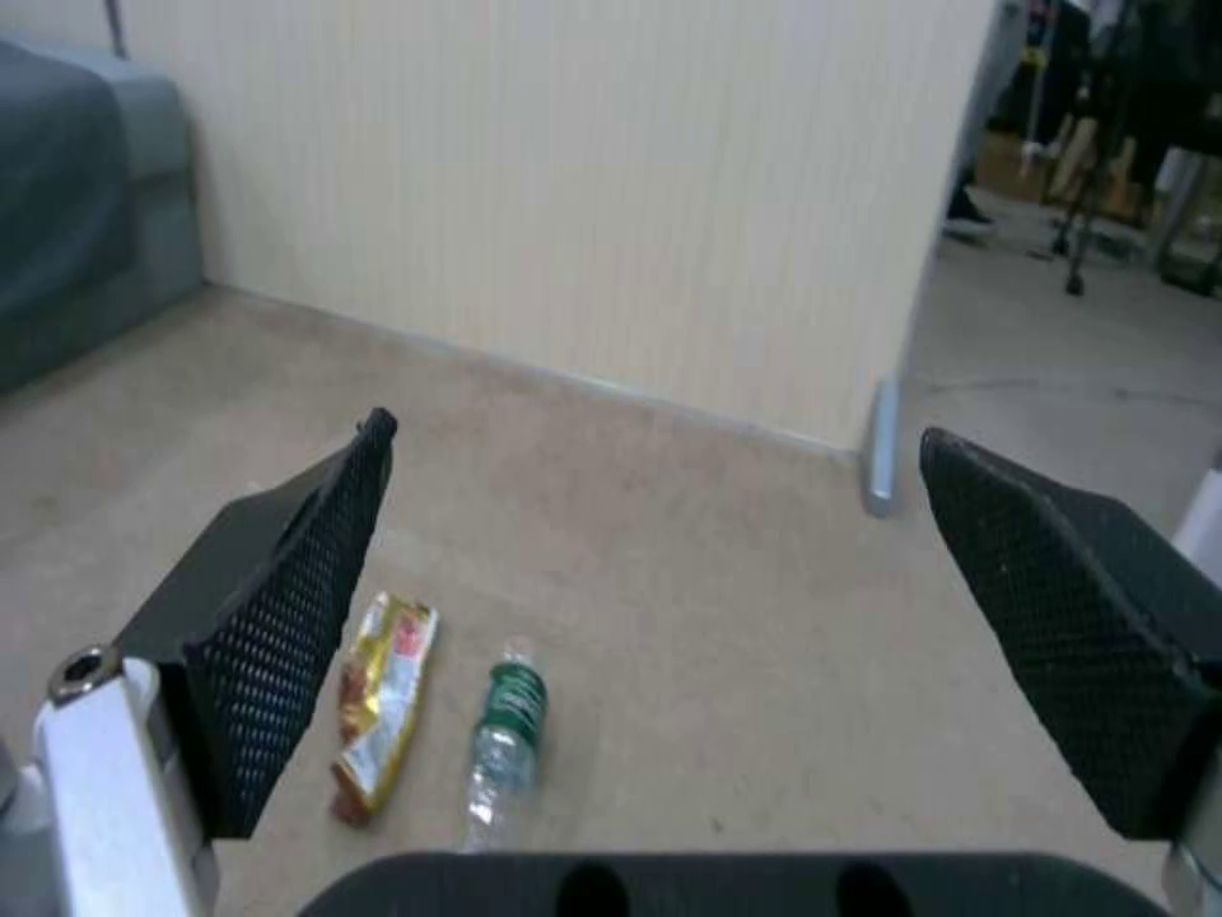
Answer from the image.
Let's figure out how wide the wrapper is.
7.2 cm.
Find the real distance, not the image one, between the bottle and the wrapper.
13.9 cm.
